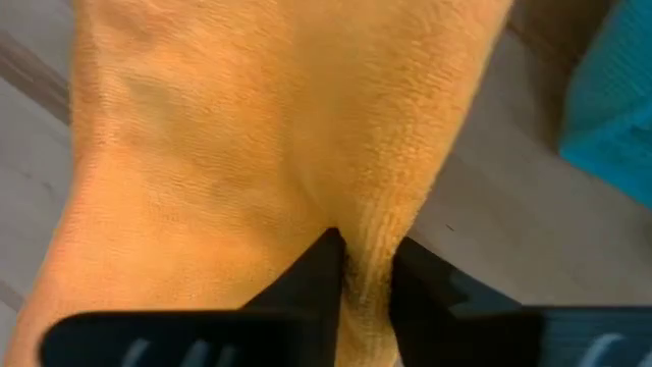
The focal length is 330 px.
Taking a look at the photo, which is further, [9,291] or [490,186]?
[9,291]

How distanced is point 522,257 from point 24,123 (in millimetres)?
216

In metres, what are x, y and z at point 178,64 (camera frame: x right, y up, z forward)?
(-0.058, 0.045, 0.123)

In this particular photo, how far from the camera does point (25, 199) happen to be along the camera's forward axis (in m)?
0.15

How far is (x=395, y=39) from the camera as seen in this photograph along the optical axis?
0.325 feet

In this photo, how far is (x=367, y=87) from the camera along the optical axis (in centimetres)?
10.3

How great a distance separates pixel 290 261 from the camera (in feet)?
0.44

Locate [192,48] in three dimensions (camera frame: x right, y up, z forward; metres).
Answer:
(-0.052, 0.051, 0.122)

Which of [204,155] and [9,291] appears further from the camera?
[9,291]

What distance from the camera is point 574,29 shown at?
11.1 cm

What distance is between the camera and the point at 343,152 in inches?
4.21

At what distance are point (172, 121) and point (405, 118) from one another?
9.1 cm

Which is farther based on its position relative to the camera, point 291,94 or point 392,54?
point 291,94

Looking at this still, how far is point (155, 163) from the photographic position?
13.4cm

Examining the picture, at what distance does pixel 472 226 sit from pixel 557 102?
54mm

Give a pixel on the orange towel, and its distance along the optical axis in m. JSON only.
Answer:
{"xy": [372, 220], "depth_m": 0.093}

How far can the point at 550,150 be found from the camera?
11.9 centimetres

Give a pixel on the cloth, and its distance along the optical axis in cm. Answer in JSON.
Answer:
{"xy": [364, 254], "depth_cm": 9.2}

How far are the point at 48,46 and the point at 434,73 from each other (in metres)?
0.16
